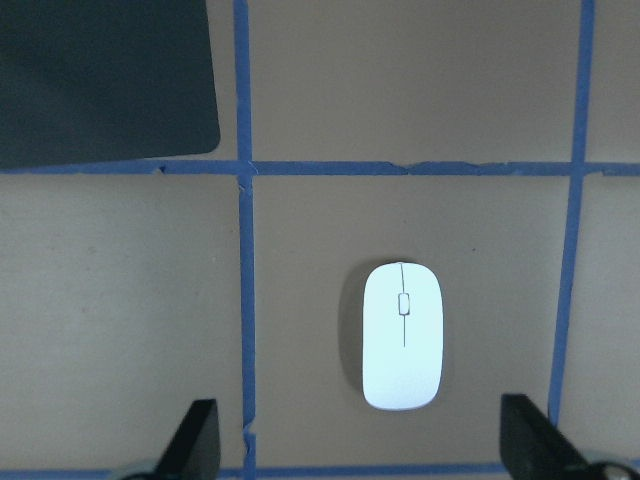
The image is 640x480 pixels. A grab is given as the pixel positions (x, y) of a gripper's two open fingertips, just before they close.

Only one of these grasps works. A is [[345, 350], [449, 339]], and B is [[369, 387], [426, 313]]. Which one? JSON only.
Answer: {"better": "A", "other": "too_narrow"}

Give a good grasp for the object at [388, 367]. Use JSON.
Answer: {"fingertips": [[345, 334], [450, 331]]}

